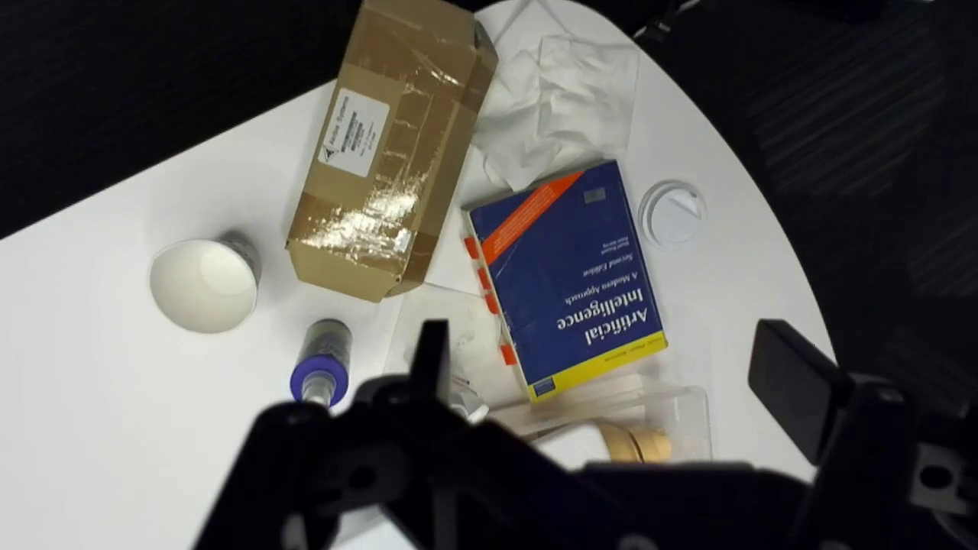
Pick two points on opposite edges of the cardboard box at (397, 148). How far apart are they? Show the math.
Physical span ~ 14.6 cm
Endpoints: (324, 126), (461, 168)
Span in pixels = sqrt((461 - 324)**2 + (168 - 126)**2) = 143 px
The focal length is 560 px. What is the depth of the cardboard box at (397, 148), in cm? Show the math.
Depth = focal length * physical span / span in pixels = 560 * 14.6 / 143 = 57.2 cm
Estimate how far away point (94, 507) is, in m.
0.619
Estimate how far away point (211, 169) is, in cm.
57.7
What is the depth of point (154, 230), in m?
0.577
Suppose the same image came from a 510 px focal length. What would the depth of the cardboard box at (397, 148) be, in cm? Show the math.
Depth = focal length * physical span / span in pixels = 510 * 14.6 / 143 = 52.1 cm
